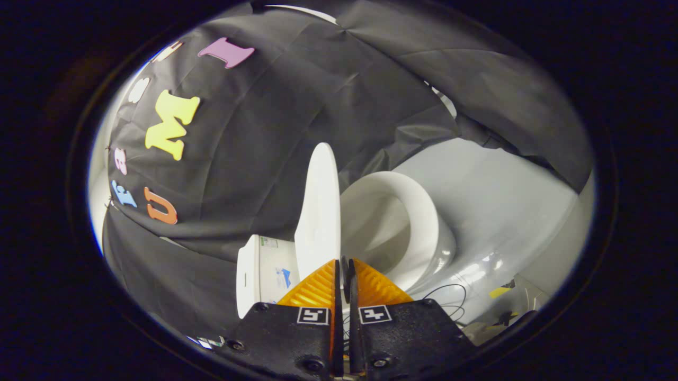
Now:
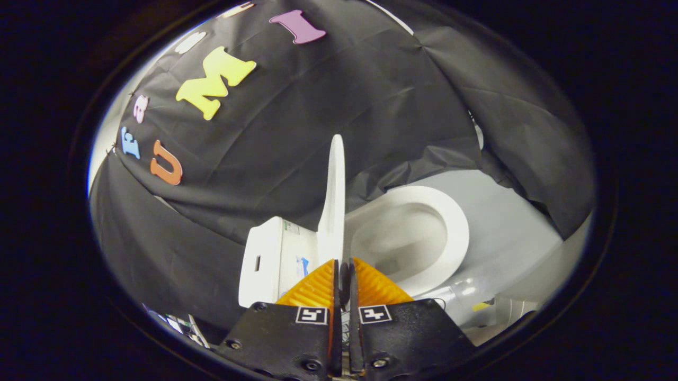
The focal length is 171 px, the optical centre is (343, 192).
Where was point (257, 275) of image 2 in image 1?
[246, 290]
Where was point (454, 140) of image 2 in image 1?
[422, 114]
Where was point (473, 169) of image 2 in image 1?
[452, 138]
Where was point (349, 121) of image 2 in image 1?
[307, 125]
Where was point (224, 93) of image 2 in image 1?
[183, 132]
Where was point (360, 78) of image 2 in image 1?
[300, 81]
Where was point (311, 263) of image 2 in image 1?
[292, 273]
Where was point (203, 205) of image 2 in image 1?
[205, 237]
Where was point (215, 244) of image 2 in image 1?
[227, 271]
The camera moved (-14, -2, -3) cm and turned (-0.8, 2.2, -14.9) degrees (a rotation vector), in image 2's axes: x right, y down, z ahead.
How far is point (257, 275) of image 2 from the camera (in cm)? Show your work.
Same point in image 1: (246, 290)
Lens distortion: too large to triangulate
Depth: about 38.8 cm
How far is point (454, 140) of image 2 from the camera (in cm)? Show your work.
Same point in image 1: (422, 114)
Lens distortion: too large to triangulate
Depth: about 76.8 cm
